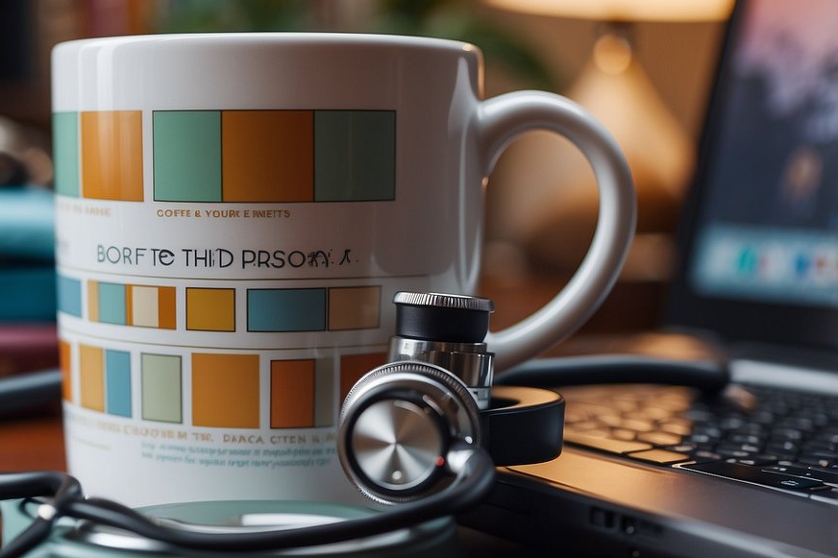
[request] Report the depth value at the white ceramic mug. Report lengths in centimeters.
[reply] It's roughly 34.5 centimeters from the lens.
[request] Report the depth value at point (387, 157). Report lengths in centimeters.
[reply] It's roughly 35.2 centimeters from the lens.
[request] Report the depth value at point (117, 531). Report lengths in centimeters.
[reply] It's roughly 32.0 centimeters from the lens.
[request] Report the depth value at point (456, 202). Report lengths in centimeters.
[reply] It's roughly 36.6 centimeters from the lens.
[request] Report the depth value at point (196, 155). Report lengths in centimeters.
[reply] It's roughly 34.6 centimeters from the lens.
[request] Calculate the distance from the white ceramic mug located at (272, 243) to point (196, 155). Report lengths in centimeters.
[reply] Estimated: 2.3 centimeters.
[request] How long would a straight line from point (387, 157) to point (117, 531) be? Report lengths in centimeters.
[reply] Roughly 9.5 centimeters in a straight line.
